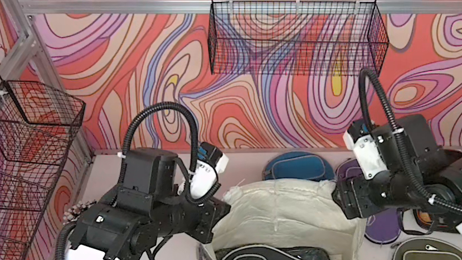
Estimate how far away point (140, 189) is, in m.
0.526
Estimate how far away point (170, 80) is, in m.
1.078
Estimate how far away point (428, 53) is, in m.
1.031
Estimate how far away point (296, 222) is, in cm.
85.2
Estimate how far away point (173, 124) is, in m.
1.182
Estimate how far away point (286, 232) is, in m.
0.895
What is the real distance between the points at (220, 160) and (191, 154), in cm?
5.5
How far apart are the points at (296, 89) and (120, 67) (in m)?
0.460
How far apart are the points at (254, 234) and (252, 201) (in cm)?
16.0
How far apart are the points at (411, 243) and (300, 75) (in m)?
0.518
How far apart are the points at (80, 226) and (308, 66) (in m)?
0.760
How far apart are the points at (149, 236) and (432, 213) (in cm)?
34.8
